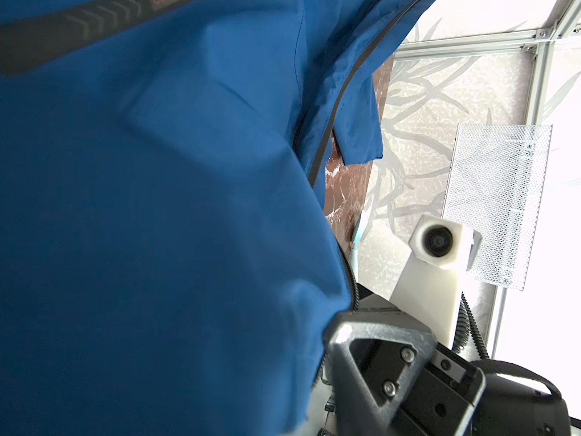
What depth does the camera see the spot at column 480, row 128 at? Approximately 59.4 cm.
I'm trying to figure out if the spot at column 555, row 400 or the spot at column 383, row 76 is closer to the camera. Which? The nearer one is the spot at column 555, row 400.
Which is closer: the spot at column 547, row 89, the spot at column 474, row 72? The spot at column 547, row 89 is closer.
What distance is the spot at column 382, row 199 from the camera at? Around 75.6 cm.
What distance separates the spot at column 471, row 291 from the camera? Estimated at 61.6 cm.
